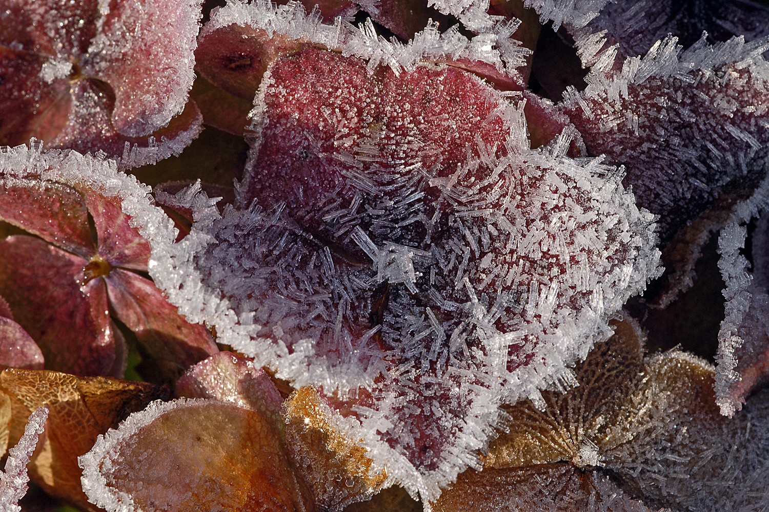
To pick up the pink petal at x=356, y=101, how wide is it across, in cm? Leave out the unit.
1.5

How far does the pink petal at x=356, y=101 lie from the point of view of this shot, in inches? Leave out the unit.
2.0

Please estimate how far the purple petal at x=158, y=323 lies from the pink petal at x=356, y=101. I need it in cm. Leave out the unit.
2.2

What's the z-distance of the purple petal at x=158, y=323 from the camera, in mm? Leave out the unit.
58

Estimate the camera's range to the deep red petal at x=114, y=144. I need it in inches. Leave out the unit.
2.1

